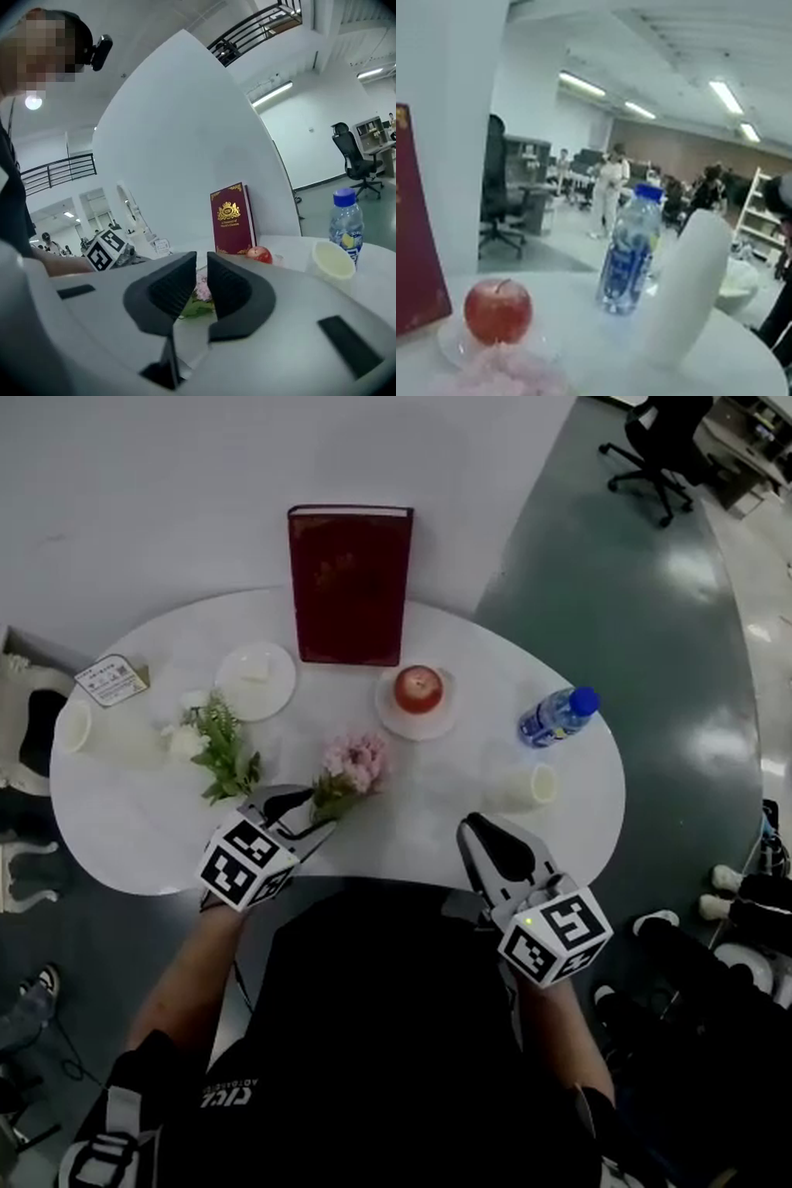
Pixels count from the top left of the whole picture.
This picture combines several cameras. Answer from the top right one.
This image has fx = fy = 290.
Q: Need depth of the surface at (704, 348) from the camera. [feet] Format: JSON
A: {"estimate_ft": 1.3}
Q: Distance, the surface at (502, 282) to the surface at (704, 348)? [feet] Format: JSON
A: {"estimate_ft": 1.1}
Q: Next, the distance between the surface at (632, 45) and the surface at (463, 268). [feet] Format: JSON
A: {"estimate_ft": 13.1}
